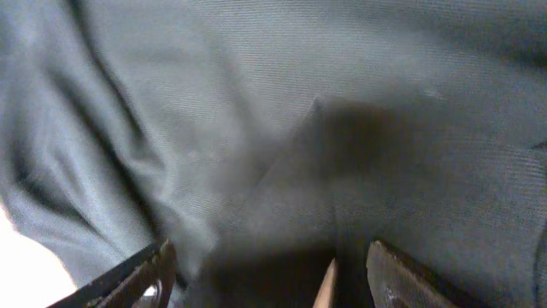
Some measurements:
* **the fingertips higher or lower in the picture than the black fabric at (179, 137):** Lower.
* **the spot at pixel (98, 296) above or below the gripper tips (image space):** Below.
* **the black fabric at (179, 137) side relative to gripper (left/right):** Left.
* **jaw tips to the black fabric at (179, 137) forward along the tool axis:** 52mm.
